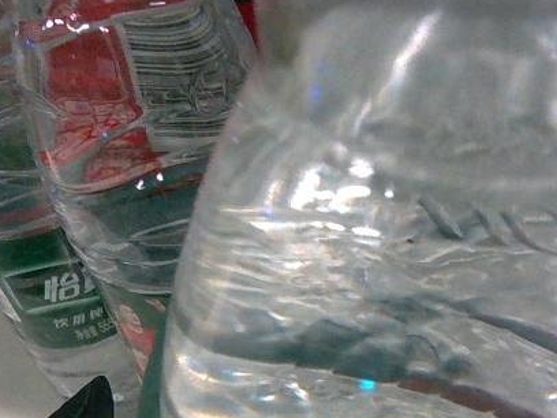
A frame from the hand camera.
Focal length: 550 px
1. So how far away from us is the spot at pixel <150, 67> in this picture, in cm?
Estimated at 11.8 cm.
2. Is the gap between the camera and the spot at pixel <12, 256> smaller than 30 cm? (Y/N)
Y
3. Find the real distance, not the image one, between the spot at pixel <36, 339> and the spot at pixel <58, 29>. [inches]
Approximately 5.0 in.
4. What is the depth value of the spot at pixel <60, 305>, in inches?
Roughly 7.5 in from the viewpoint.
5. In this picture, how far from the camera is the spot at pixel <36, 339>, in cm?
20.2 cm.
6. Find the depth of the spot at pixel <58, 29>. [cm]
The spot at pixel <58, 29> sits about 12.0 cm away.
